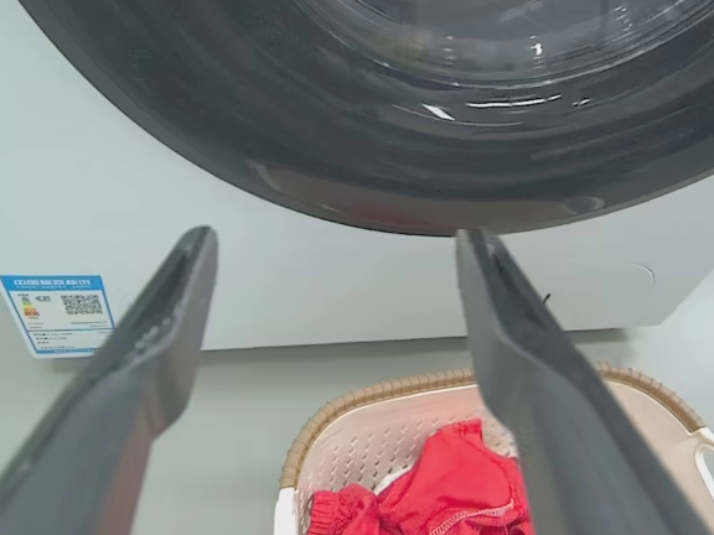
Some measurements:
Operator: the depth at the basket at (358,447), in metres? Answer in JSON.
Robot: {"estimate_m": 0.443}
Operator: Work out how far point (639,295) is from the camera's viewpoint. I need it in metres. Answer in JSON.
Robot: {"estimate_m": 0.608}
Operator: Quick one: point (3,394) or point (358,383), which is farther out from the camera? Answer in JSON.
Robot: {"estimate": "point (358,383)"}
